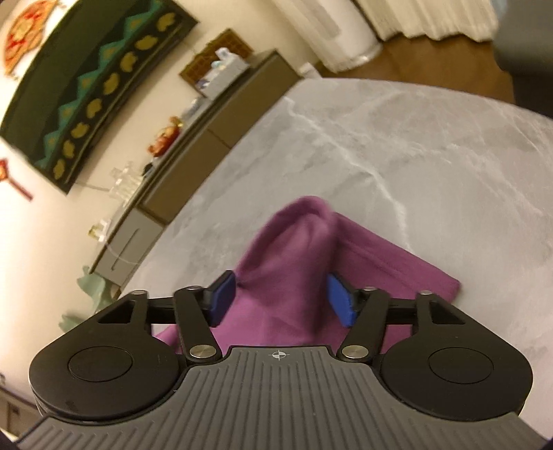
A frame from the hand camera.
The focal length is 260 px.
Input: Now determine: the surface at <315, 30> or the surface at <289, 108>, which is farther from the camera? Return JSON.
Output: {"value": "surface at <315, 30>"}
Input: What is the distance between the surface at <315, 30> and the surface at <415, 33>, measured point to point? Answer in millimeters. Return JSON.
Output: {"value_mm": 605}
Input: how far is the surface at <347, 201> from the surface at <449, 246> in real life
Answer in millimeters. Return JSON.
Output: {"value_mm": 103}
